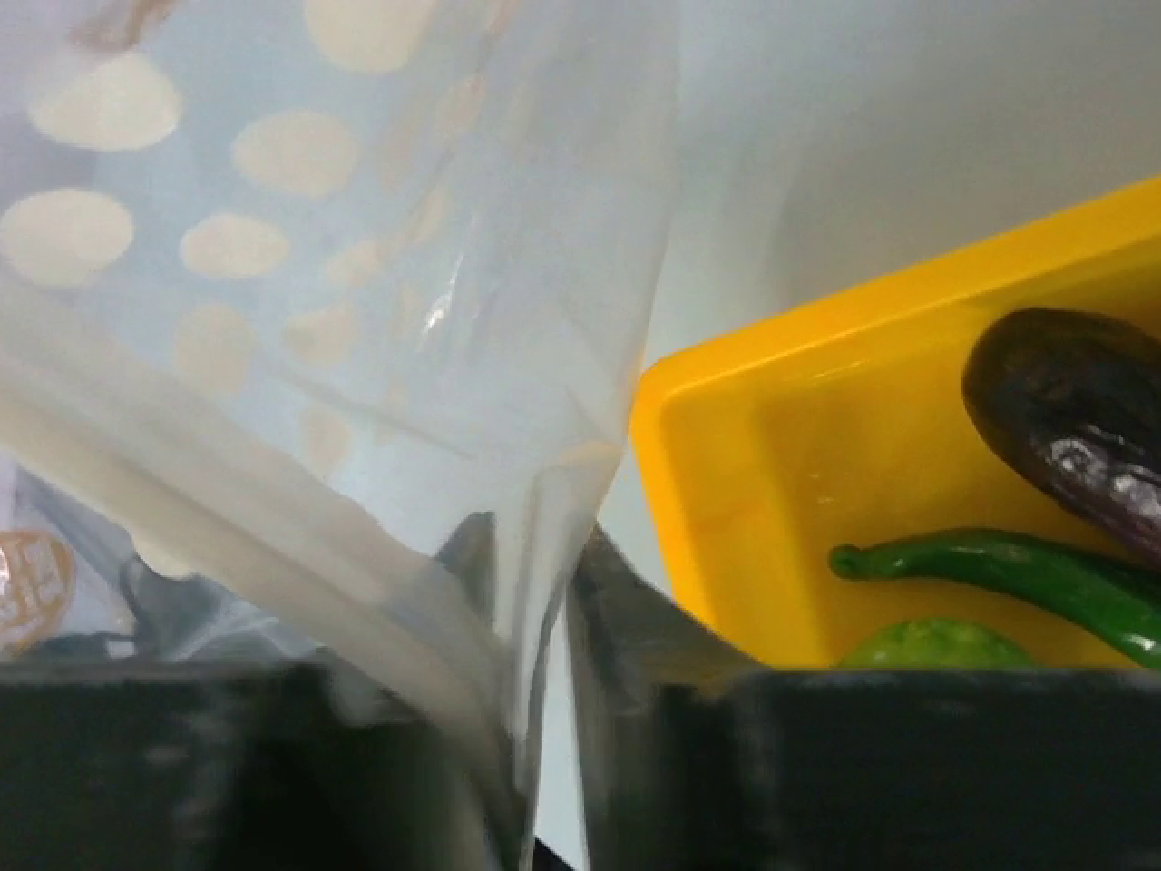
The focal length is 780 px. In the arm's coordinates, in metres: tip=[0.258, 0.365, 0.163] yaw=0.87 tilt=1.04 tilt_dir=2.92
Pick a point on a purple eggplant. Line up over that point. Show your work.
Purple eggplant: at (1127, 434)
Where the gripper would land: (789, 485)
Gap right in the image: about 0.090 m
Gap up in the image: about 0.017 m
Image right, in the arm's axes = (cos(yaw), sin(yaw)) = (cos(0.87), sin(0.87)) = (0.645, 0.764)
Image up, in the arm's axes = (-sin(yaw), cos(yaw)) = (-0.764, 0.645)
Move = gap right * image right + gap up * image up = 0.090 * (0.645, 0.764) + 0.017 * (-0.764, 0.645) = (0.045, 0.080) m
Target = tip + move = (0.258, 0.365) + (0.045, 0.080) = (0.303, 0.445) m
Distance to move = sqrt(0.045^2 + 0.080^2) = 0.092 m
Lined up to begin with (within 0.02 m)? 0.092 >= 0.02, so no
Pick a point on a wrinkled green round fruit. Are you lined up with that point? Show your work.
Wrinkled green round fruit: at (929, 643)
Where the gripper would land: (789, 485)
Gap right in the image: about 0.049 m
Gap up in the image: about -0.037 m
Image right, in the arm's axes = (cos(yaw), sin(yaw)) = (cos(0.87), sin(0.87)) = (0.645, 0.764)
Image up, in the arm's axes = (-sin(yaw), cos(yaw)) = (-0.764, 0.645)
Move = gap right * image right + gap up * image up = 0.049 * (0.645, 0.764) + (-0.037) * (-0.764, 0.645) = (0.060, 0.014) m
Target = tip + move = (0.258, 0.365) + (0.060, 0.014) = (0.318, 0.379) m
Distance to move = sqrt(0.060^2 + 0.014^2) = 0.062 m
Lined up (within 0.02 m)? 0.062 >= 0.02, so no
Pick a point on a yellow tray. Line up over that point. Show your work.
Yellow tray: at (806, 443)
Where the gripper would land: (789, 485)
Gap right in the image: about 0.005 m
Gap up in the image: about 0.014 m
Image right, in the arm's axes = (cos(yaw), sin(yaw)) = (cos(0.87), sin(0.87)) = (0.645, 0.764)
Image up, in the arm's axes = (-sin(yaw), cos(yaw)) = (-0.764, 0.645)
Move = gap right * image right + gap up * image up = 0.005 * (0.645, 0.764) + 0.014 * (-0.764, 0.645) = (-0.007, 0.013) m
Target = tip + move = (0.258, 0.365) + (-0.007, 0.013) = (0.251, 0.378) m
Distance to move = sqrt((-0.007)^2 + 0.013^2) = 0.015 m
Lined up to begin with (within 0.02 m)? 0.015 < 0.02, so yes
